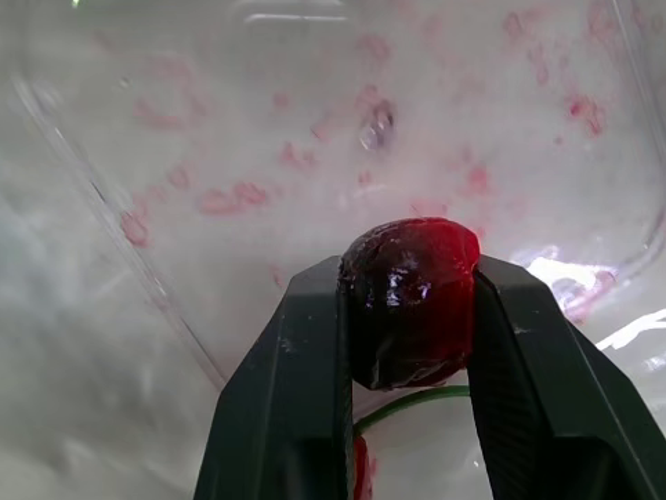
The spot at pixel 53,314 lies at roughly 10.7 centimeters from the camera.
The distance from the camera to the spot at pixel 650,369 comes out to 11.6 centimeters.
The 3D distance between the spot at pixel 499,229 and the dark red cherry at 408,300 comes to 3.8 centimeters.
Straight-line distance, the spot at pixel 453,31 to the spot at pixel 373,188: 3.3 centimeters.
